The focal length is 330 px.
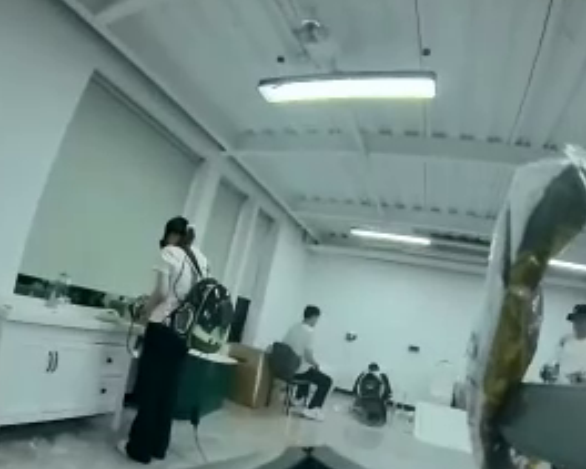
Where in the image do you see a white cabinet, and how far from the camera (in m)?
[34, 361], 1.473 m

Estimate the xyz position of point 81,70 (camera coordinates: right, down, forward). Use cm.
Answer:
(-146.1, -118.0, 205.7)

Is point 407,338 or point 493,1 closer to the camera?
point 493,1

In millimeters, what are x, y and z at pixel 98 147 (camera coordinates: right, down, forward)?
(-1495, -701, 2408)

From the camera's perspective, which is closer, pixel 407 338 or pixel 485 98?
pixel 485 98

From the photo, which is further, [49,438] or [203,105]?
[203,105]

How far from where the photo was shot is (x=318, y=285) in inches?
207.12

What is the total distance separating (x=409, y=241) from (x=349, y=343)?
1783 mm

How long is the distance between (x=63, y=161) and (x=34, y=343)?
1305mm

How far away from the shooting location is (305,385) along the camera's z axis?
3.661m

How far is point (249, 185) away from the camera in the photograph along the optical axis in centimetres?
426.2

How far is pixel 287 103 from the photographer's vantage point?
9.457 ft

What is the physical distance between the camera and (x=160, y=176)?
10.059 feet

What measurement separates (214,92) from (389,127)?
1.571 metres

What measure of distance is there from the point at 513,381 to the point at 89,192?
9.303 feet

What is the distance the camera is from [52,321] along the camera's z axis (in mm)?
1569

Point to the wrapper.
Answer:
(522, 290)

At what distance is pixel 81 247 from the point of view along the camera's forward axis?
2.346 meters

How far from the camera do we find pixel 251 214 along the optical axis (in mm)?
4385
